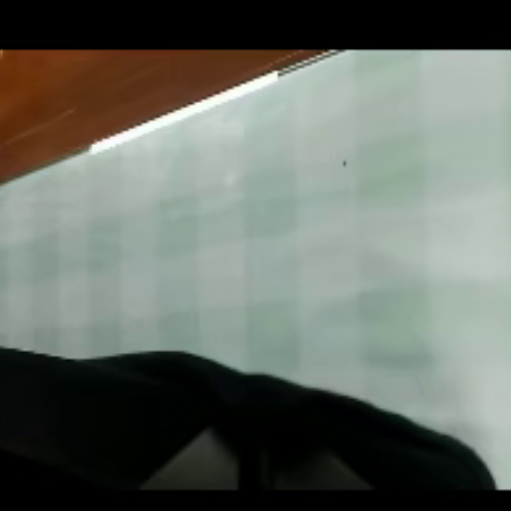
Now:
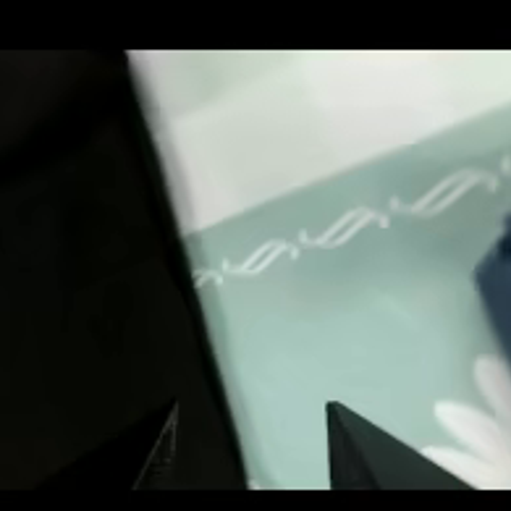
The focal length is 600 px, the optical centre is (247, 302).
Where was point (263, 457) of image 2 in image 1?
out of view
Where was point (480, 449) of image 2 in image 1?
out of view
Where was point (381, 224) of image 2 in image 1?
out of view
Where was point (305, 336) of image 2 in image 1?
out of view
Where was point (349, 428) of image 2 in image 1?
on the gripper
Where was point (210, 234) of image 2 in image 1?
out of view
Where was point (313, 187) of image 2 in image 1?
out of view
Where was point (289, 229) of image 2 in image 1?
out of view
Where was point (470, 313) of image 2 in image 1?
out of view
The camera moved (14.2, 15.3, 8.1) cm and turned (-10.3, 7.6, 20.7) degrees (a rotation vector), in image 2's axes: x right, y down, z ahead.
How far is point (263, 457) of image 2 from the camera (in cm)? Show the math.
Same point in image 1: out of view, so can't triangulate
Depth by eye ≈ 25.6 cm
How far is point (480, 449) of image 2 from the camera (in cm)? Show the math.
Same point in image 1: out of view, so can't triangulate
Depth by eye ≈ 21.0 cm
